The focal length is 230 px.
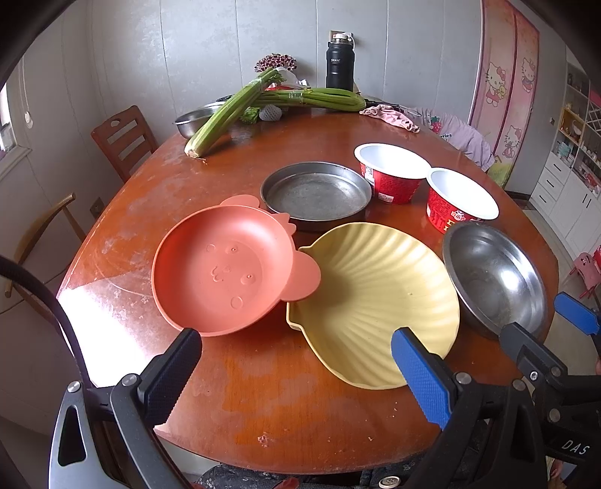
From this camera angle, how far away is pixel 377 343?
164mm

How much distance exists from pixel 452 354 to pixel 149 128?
1.548 metres

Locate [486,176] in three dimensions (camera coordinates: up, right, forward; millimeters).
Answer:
(205, 447, 382)

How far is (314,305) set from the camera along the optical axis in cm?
18.6

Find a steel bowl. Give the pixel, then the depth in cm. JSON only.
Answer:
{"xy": [495, 274], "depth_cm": 20.0}

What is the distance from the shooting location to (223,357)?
0.167 metres

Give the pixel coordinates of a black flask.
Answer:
(339,62)

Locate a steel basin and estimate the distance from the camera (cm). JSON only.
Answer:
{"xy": [195, 120], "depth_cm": 44.7}

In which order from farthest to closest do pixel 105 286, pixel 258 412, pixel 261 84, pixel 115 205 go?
1. pixel 261 84
2. pixel 115 205
3. pixel 105 286
4. pixel 258 412

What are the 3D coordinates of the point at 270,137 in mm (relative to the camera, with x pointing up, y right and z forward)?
(285, -63, 466)

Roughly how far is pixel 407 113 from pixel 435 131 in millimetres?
242

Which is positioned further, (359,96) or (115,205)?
(359,96)

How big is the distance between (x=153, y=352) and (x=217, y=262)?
110 millimetres

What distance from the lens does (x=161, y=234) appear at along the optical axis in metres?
0.266

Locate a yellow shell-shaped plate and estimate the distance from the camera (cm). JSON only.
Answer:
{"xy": [376, 297], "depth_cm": 19.2}

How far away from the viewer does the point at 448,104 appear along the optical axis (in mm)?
1023

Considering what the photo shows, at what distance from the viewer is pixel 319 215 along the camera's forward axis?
0.272 metres

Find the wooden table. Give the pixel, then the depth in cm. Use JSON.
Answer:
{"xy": [262, 406], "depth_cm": 14.2}

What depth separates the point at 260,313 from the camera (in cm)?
16.6

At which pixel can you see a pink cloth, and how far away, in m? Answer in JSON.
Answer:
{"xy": [391, 117], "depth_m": 0.552}

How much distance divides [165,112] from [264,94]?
86.4 centimetres

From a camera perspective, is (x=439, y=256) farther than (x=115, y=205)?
No

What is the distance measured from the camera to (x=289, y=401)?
0.144m
